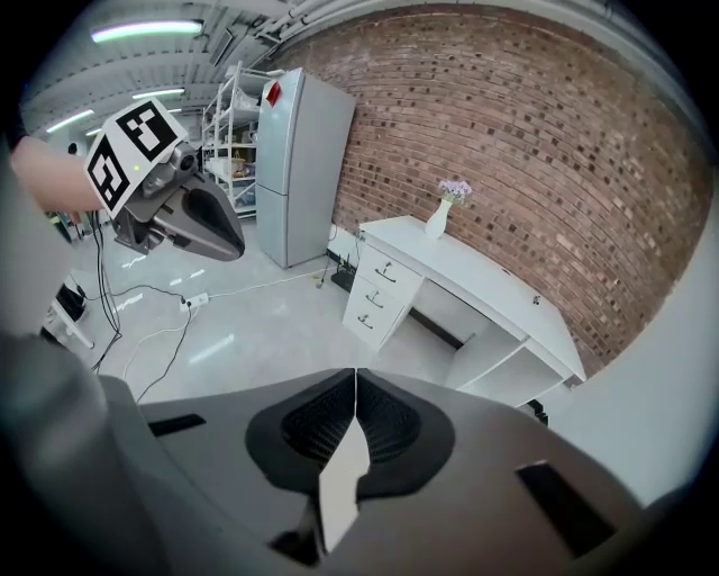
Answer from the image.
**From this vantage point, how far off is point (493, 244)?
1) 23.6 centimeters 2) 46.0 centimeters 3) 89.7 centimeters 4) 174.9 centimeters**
3) 89.7 centimeters

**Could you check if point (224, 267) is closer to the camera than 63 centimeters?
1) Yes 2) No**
2) No

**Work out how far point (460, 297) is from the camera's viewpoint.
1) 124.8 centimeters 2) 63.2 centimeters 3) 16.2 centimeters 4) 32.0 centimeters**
2) 63.2 centimeters

